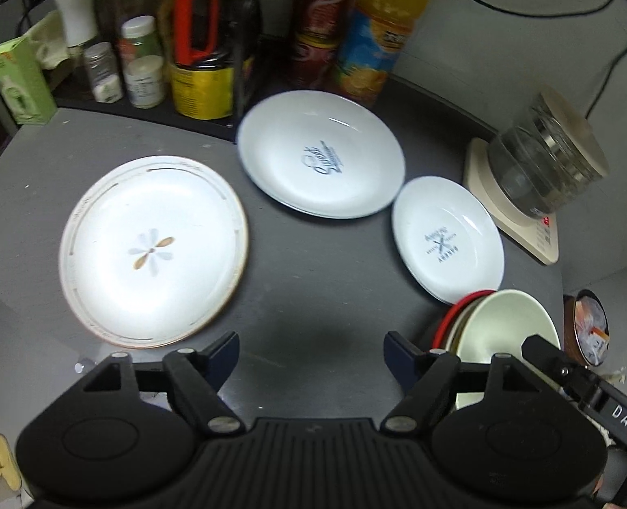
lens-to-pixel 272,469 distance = 1.8 inches
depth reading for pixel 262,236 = 12.3 inches
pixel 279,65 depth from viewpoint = 16.0 inches
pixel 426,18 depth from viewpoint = 12.1 inches
